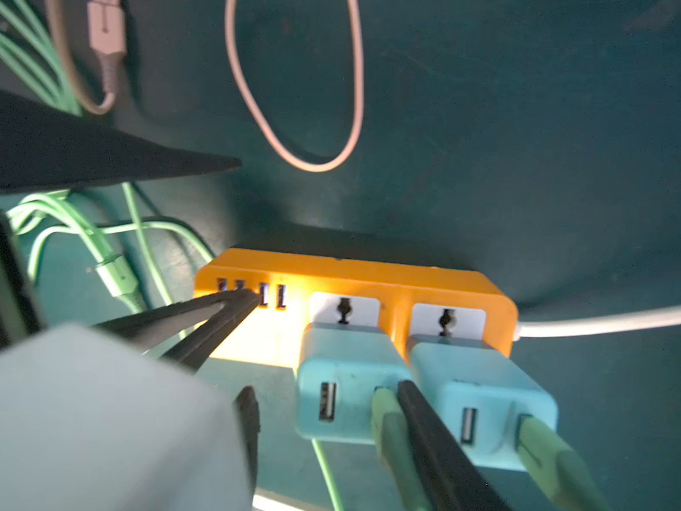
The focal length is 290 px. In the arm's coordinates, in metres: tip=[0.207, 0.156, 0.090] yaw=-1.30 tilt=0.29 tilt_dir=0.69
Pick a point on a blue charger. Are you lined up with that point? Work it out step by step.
Blue charger: at (335, 364)
Spot straight below the gripper: (322, 402)
Error right in the image ≈ 0.004 m
Error up in the image ≈ 0.011 m
Image right, in the arm's axes = (cos(yaw), sin(yaw)) = (cos(-1.30), sin(-1.30)) = (0.267, -0.964)
Image up, in the arm's axes = (-sin(yaw), cos(yaw)) = (0.964, 0.267)
Move = error right × image right + error up × image up = 0.004 × (0.267, -0.964) + 0.011 × (0.964, 0.267) = (0.012, -0.001) m
Target = tip + move = (0.207, 0.156) + (0.012, -0.001) = (0.219, 0.155) m
Length of the move = √(0.012² + (-0.001)²) = 0.012 m
Lined up (within 0.02 m)? 0.012 < 0.02, so yes
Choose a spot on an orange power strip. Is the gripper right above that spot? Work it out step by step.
Orange power strip: at (353, 272)
Spot straight below the gripper: (322, 402)
Error right in the image ≈ 0.009 m
Error up in the image ≈ 0.028 m
Image right, in the arm's axes = (cos(yaw), sin(yaw)) = (cos(-1.30), sin(-1.30)) = (0.267, -0.964)
Image up, in the arm's axes = (-sin(yaw), cos(yaw)) = (0.964, 0.267)
Move = error right × image right + error up × image up = 0.009 × (0.267, -0.964) + 0.028 × (0.964, 0.267) = (0.029, -0.001) m
Target = tip + move = (0.207, 0.156) + (0.029, -0.001) = (0.236, 0.155) m
Length of the move = √(0.029² + (-0.001)²) = 0.029 m
Lined up (within 0.02 m)? 0.029 ≥ 0.02, so no
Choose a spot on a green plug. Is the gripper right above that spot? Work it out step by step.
Green plug: at (388, 426)
Spot straight below the gripper: (322, 402)
Error right in the image ≈ 0.020 m
Error up in the image ≈ 0.006 m (measured in the arm's xy plane; from this camera angle, the point appears below the landing spot)
Image right, in the arm's axes = (cos(yaw), sin(yaw)) = (cos(-1.30), sin(-1.30)) = (0.267, -0.964)
Image up, in the arm's axes = (-sin(yaw), cos(yaw)) = (0.964, 0.267)
Move = error right × image right + error up × image up = 0.020 × (0.267, -0.964) + 0.006 × (0.964, 0.267) = (0.011, -0.018) m
Target = tip + move = (0.207, 0.156) + (0.011, -0.018) = (0.218, 0.138) m
Length of the move = √(0.011² + (-0.018)²) = 0.021 m
Lined up (within 0.02 m)? 0.021 ≥ 0.02, so no
